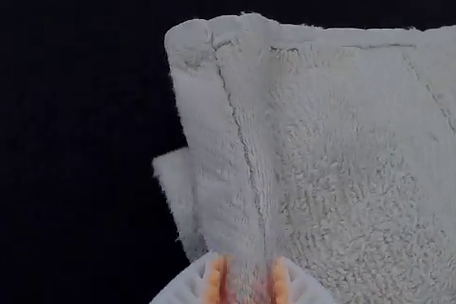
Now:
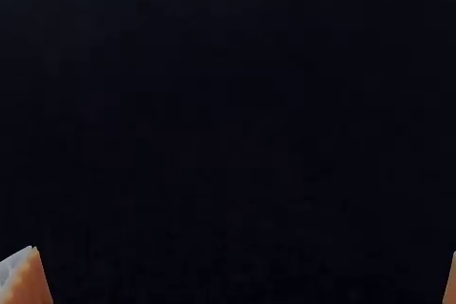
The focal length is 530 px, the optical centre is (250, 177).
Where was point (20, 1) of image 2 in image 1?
out of view
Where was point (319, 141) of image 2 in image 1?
out of view
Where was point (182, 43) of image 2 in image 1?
out of view
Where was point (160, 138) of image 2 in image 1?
out of view
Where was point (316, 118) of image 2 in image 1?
out of view
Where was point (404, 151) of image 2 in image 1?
out of view
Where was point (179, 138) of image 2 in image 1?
out of view
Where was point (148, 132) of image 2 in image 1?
out of view
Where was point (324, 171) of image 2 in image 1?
out of view
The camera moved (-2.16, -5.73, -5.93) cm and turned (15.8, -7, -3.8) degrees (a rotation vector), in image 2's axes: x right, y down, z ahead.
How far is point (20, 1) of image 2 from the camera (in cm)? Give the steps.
Match in image 1: out of view, so can't triangulate
Estimated depth ≈ 41.0 cm
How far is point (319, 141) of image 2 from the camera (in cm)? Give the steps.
Match in image 1: out of view, so can't triangulate
Estimated depth ≈ 30.8 cm
